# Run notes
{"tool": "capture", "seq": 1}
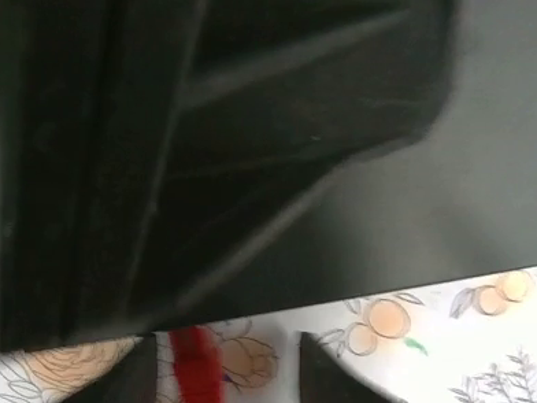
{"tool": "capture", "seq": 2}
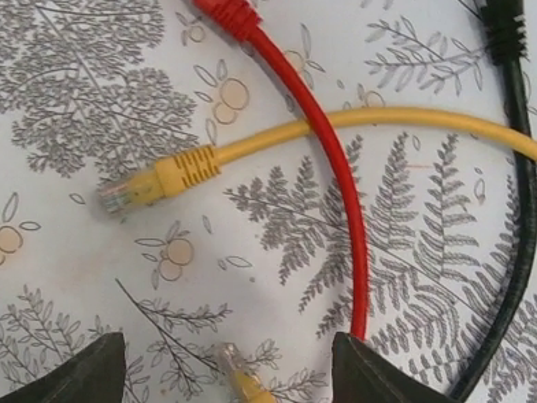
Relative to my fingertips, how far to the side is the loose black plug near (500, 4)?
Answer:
9.6cm right
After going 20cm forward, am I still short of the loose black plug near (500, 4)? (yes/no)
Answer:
No
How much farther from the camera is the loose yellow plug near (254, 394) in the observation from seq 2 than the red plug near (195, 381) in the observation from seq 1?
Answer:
3.9cm
